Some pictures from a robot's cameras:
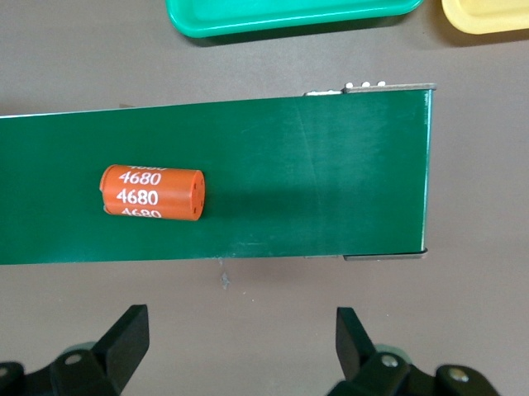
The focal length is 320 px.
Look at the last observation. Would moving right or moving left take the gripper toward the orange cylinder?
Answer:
left
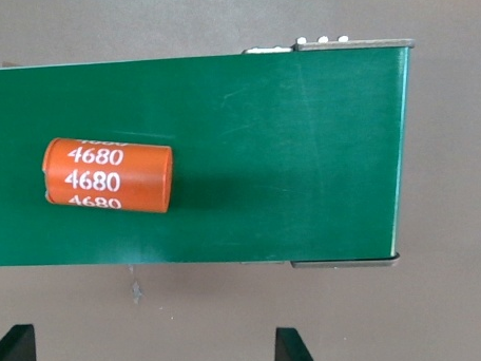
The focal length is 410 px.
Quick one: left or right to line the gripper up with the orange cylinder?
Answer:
left
